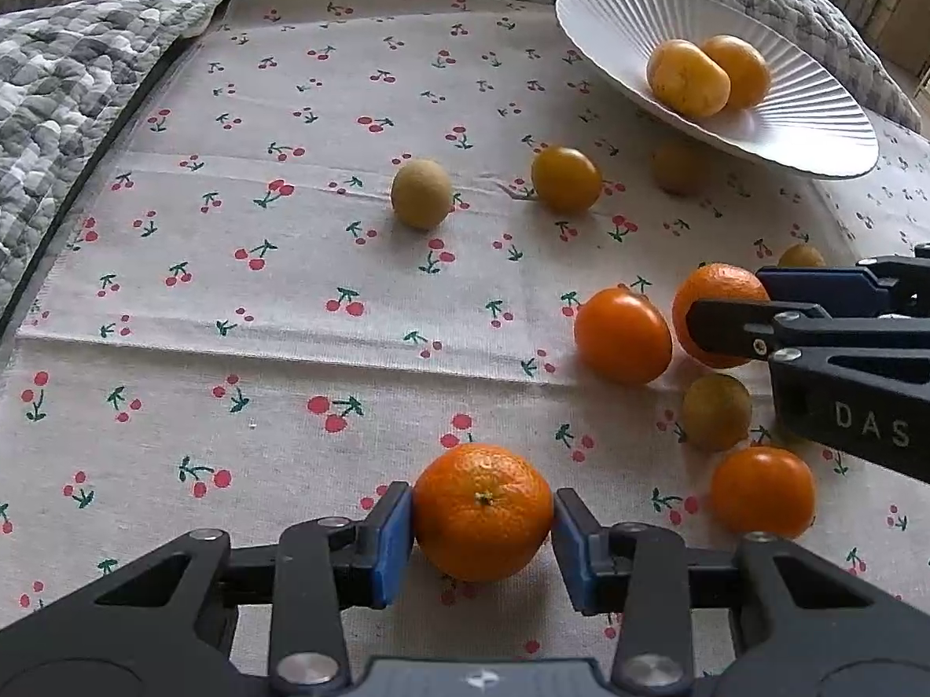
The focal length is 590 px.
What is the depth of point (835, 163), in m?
0.26
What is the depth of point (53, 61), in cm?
19.3
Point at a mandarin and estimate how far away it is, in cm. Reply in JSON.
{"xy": [484, 512], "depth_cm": 13.5}
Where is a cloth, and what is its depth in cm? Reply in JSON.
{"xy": [311, 330], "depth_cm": 19.6}
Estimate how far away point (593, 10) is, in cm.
30.8
